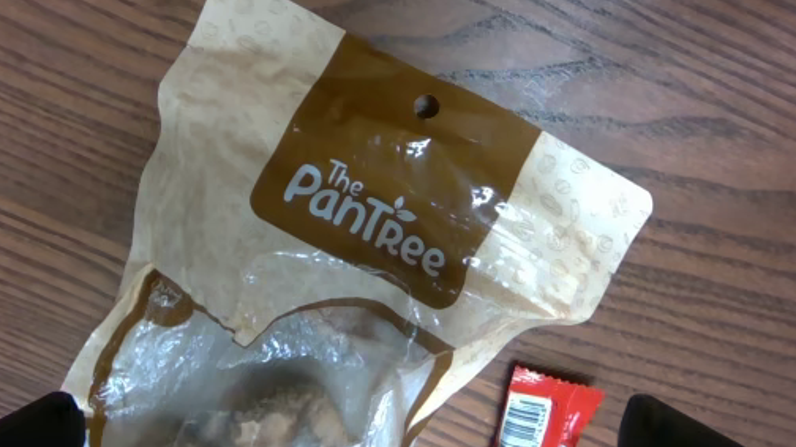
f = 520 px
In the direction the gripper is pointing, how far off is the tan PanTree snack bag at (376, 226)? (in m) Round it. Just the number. 0.07
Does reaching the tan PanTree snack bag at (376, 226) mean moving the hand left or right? right
